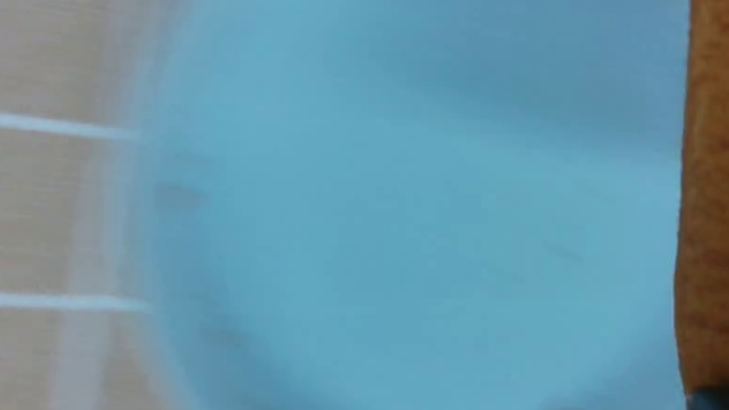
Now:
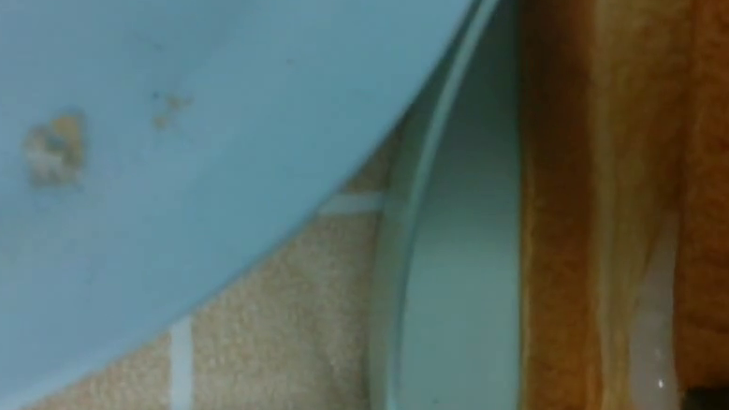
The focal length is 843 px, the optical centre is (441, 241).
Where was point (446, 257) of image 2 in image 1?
out of view
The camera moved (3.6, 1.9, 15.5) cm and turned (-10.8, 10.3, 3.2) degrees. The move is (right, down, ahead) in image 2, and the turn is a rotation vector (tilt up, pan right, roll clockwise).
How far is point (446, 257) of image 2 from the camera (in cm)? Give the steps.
Same point in image 1: out of view, so can't triangulate
Estimated depth ~ 13.1 cm
